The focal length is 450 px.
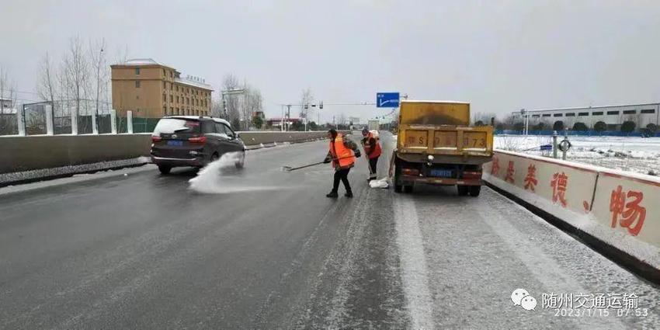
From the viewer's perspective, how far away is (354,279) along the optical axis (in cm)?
454

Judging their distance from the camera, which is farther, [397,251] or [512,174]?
[512,174]

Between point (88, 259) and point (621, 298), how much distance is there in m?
5.41

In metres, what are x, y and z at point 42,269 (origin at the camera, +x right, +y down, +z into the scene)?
(-2.95, 1.08, 4.66)

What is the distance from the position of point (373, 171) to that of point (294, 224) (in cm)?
654

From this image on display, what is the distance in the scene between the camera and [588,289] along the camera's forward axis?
436 cm

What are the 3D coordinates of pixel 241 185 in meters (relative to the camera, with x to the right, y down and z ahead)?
(-2.22, 0.51, 11.44)

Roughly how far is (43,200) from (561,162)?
9750 mm

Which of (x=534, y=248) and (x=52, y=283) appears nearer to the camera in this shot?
(x=52, y=283)

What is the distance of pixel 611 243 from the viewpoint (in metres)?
5.66

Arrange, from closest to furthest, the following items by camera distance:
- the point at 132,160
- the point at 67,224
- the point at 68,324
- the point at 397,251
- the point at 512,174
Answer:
the point at 68,324
the point at 397,251
the point at 67,224
the point at 512,174
the point at 132,160

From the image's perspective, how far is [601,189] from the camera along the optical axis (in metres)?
6.37

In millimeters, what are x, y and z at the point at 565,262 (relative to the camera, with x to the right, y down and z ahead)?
(2703, 1122, 5207)

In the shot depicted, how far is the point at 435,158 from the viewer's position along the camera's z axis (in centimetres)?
984

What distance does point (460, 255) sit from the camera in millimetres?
5395

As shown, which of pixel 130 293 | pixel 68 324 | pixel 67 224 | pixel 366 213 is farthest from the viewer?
pixel 366 213

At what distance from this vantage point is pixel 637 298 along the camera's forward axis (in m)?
4.16

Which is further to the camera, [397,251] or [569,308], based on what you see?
[397,251]

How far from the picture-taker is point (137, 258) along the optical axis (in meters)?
5.07

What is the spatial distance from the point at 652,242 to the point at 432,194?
5.77 metres

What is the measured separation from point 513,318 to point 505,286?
735 mm

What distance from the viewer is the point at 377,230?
22.0 feet

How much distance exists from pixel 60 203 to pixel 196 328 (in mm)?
6616
